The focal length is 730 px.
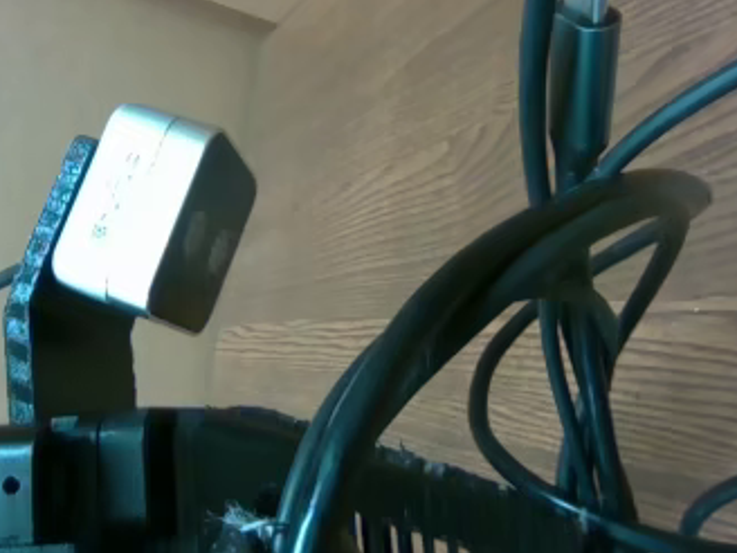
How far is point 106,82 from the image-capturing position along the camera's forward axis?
0.836m

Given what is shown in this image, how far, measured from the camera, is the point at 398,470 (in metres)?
0.136

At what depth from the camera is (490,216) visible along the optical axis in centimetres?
44.8

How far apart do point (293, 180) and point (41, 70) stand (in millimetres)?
323

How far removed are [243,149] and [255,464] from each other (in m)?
0.843

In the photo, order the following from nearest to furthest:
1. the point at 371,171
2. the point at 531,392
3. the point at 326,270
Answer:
1. the point at 531,392
2. the point at 371,171
3. the point at 326,270

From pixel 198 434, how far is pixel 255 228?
726 millimetres

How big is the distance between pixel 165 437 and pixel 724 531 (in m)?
0.241

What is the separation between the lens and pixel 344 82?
0.687 meters

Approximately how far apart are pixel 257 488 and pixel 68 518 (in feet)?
0.107

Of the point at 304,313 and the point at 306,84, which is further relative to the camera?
the point at 306,84

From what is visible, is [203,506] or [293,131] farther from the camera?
[293,131]

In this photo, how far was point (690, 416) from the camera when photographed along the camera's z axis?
305mm

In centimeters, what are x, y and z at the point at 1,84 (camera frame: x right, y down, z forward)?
(-40.8, -21.4, 77.8)

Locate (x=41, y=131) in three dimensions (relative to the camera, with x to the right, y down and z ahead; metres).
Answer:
(-0.370, -0.164, 0.798)

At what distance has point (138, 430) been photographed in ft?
0.406

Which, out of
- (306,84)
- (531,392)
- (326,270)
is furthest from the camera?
(306,84)

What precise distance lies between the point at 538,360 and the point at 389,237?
197 mm

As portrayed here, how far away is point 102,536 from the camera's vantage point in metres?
0.124

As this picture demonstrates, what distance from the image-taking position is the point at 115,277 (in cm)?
14.9

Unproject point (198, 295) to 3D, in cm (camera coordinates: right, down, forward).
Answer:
(-4.0, 0.5, 17.0)

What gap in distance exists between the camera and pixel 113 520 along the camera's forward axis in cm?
12.4

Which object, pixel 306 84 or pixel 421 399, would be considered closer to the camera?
pixel 421 399
